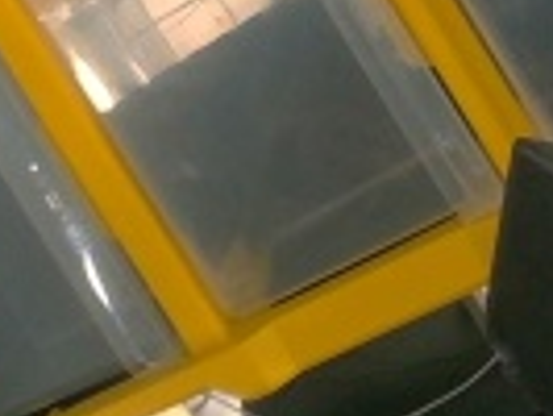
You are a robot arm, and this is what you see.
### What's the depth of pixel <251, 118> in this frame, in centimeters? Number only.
24.2

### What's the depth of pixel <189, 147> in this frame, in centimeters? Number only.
24.6

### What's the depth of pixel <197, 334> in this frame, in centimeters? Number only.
25.7

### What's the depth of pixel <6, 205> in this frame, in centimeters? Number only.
25.6

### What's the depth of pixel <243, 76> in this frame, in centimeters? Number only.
23.9

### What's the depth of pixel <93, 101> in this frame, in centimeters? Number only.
24.5

